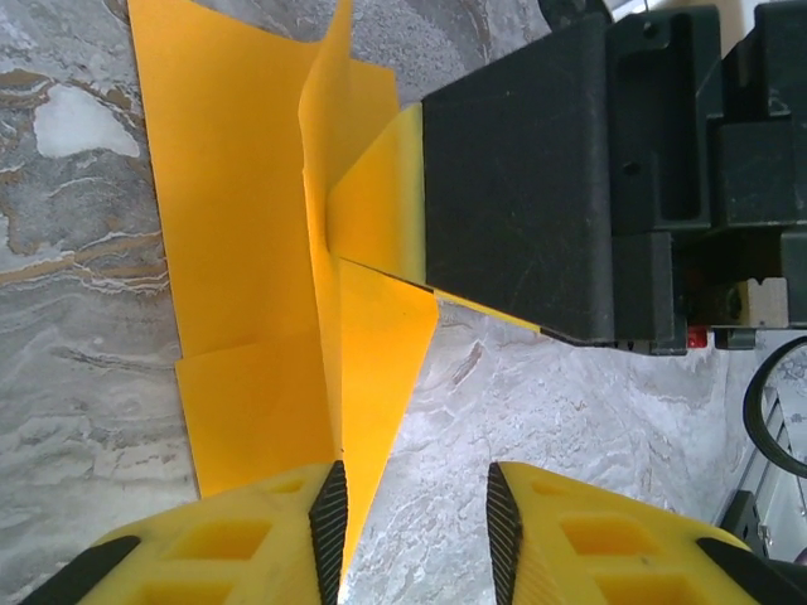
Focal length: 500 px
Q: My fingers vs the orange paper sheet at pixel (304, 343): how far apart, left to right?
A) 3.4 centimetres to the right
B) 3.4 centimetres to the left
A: B
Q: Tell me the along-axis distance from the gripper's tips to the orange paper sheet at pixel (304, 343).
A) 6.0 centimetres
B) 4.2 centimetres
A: A
